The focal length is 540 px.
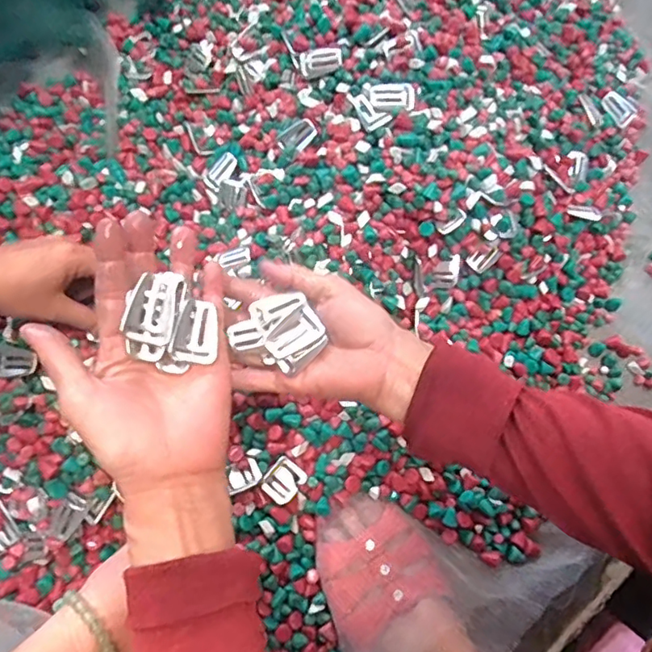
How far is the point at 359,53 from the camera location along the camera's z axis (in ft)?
1.663

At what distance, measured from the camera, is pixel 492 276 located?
0.530 m

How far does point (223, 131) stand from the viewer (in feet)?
1.847

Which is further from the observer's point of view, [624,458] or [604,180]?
[604,180]

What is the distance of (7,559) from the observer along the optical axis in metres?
0.465

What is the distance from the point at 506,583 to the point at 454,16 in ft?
1.766

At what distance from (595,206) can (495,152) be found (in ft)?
0.427

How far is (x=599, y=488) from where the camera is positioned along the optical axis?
303 millimetres

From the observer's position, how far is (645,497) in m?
0.293

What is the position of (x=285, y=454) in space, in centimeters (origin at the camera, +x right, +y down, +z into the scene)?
(-3.7, 11.6, 48.3)

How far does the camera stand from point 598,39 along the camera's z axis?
612 millimetres

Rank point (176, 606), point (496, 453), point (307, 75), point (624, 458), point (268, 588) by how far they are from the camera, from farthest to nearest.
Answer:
point (307, 75), point (268, 588), point (496, 453), point (624, 458), point (176, 606)

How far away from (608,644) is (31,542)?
0.541m

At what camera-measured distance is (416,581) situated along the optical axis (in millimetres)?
455

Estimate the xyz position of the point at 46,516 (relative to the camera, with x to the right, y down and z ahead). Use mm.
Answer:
(-235, 160, 452)

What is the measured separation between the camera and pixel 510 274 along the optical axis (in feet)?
1.729

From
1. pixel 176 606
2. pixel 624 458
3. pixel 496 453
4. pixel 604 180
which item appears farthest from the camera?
pixel 604 180

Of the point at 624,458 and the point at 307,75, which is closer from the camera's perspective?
the point at 624,458

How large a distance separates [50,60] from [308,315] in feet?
1.499

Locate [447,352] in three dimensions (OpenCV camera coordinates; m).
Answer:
(0.079, 0.017, 0.350)

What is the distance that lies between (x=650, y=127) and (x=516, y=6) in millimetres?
199

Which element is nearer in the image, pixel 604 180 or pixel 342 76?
pixel 342 76

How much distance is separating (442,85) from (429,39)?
1.81 inches
